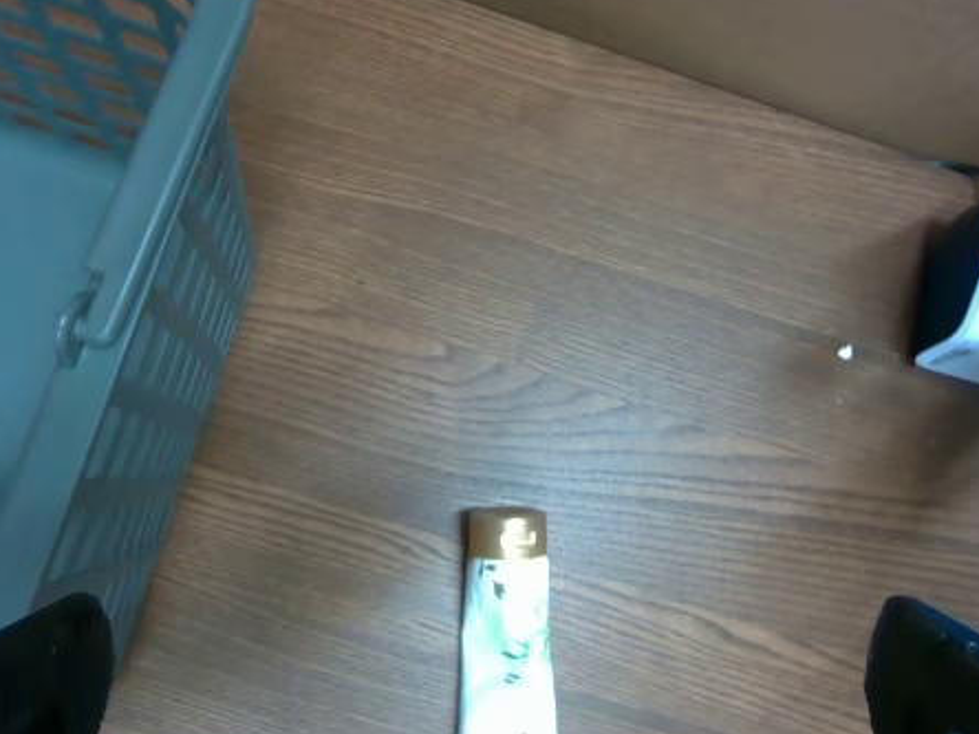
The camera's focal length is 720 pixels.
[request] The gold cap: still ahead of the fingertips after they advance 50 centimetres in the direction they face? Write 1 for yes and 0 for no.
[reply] 0
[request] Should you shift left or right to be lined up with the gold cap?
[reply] right
